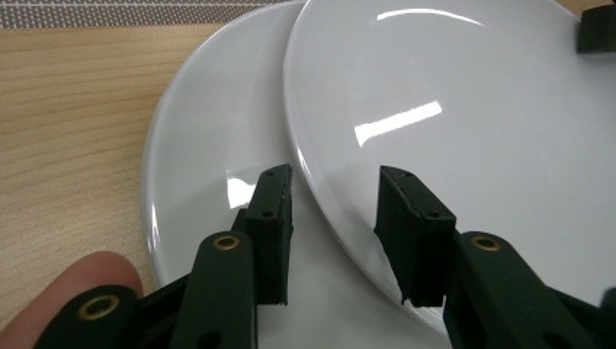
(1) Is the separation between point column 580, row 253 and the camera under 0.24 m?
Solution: Yes.
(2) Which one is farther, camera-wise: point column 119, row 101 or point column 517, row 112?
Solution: Point column 517, row 112.
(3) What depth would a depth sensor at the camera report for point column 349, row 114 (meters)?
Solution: 0.137 m.
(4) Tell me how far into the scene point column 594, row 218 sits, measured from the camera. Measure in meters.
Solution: 0.161 m.
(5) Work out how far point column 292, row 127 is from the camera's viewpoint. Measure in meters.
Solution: 0.113 m.
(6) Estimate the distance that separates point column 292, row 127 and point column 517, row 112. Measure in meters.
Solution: 0.147 m.
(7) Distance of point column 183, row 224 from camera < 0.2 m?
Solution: Yes.
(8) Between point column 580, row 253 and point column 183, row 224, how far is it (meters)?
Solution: 0.174 m.
